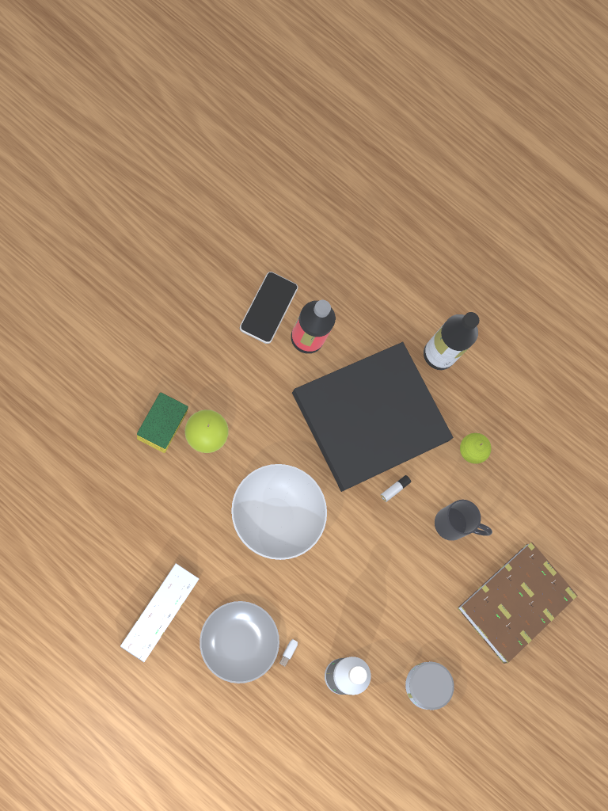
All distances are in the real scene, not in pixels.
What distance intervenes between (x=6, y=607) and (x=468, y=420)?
95.5 cm

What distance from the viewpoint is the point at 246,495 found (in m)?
1.86

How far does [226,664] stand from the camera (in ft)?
5.86

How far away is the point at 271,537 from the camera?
186.5 centimetres

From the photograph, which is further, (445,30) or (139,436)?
(445,30)

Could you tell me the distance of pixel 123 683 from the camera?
1754mm

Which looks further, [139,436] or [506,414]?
[506,414]

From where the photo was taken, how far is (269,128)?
2110mm

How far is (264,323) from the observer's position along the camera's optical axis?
197.8 centimetres

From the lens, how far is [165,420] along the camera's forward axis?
1857 mm

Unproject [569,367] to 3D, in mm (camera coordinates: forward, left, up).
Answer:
(2076, -558, 79)

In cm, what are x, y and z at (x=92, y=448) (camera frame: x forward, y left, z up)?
(185.9, 39.8, -8.1)

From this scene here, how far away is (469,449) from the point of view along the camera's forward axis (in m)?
1.94

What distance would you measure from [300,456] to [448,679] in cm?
49.9

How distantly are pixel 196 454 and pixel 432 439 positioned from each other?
0.46 meters

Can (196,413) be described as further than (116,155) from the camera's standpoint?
No

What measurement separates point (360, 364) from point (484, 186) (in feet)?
1.73
